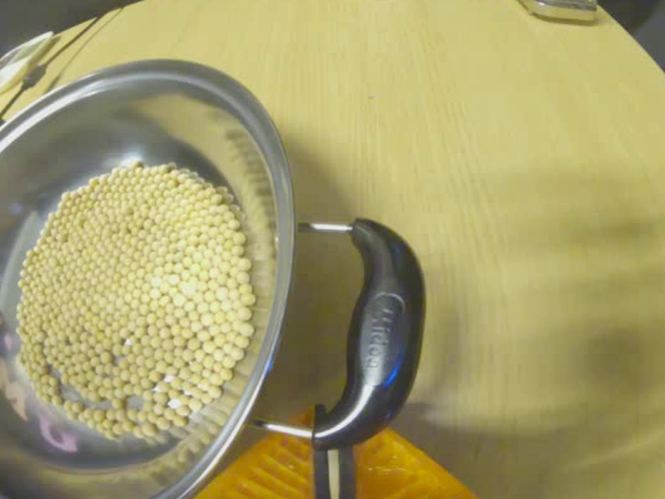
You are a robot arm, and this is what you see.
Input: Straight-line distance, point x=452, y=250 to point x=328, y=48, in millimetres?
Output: Roughly 227 mm.
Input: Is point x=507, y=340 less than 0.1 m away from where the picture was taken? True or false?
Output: False
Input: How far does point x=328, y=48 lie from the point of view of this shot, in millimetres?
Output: About 301 mm from the camera.
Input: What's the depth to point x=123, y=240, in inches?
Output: Maybe 8.7 in.
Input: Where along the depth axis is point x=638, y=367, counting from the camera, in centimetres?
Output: It's about 15.2 cm away.
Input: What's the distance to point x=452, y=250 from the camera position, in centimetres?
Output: Its depth is about 20.0 cm.
